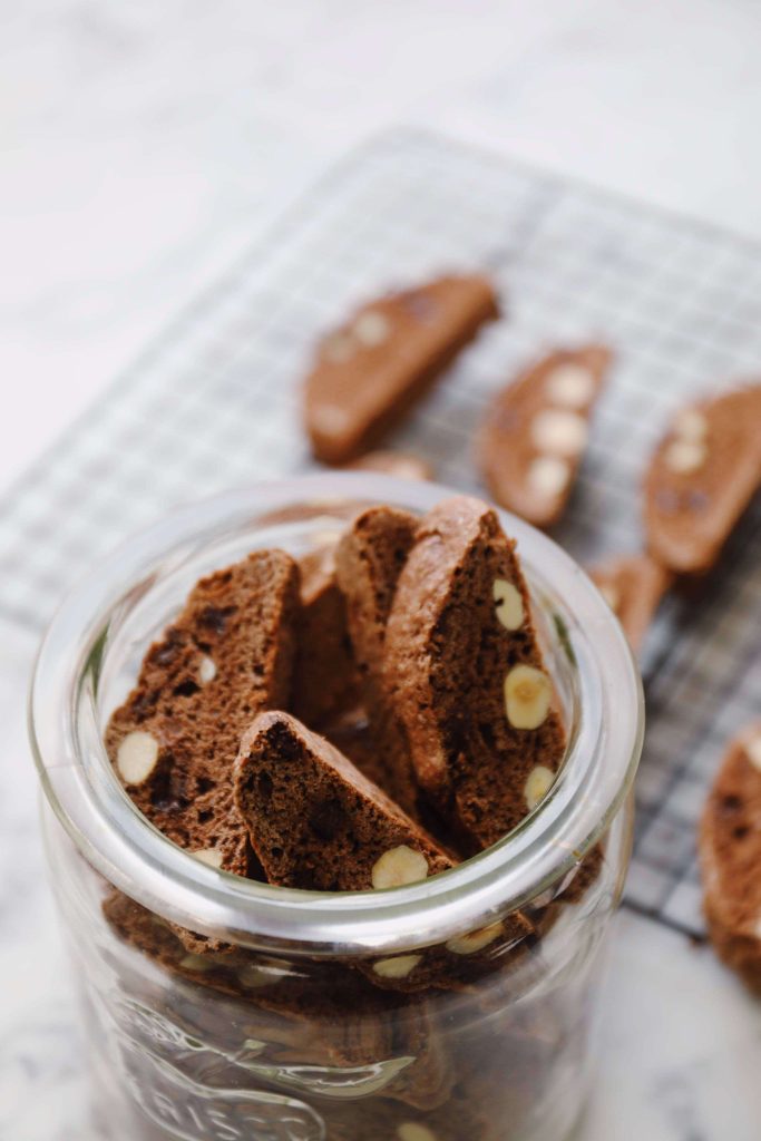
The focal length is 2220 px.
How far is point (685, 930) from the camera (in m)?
0.498
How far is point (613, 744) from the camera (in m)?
0.403
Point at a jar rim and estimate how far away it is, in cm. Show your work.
Position in the image: (327, 910)
Edge pixels: (30, 732), (632, 769)
Apparent span = sqrt((632 - 30)^2 + (769 - 732)^2) = 603 px
Real span ≈ 10.8 cm
Distance = focal length * real span / apparent span = 2220 * 10.8 / 603 = 39.8 cm
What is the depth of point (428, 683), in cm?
39.4
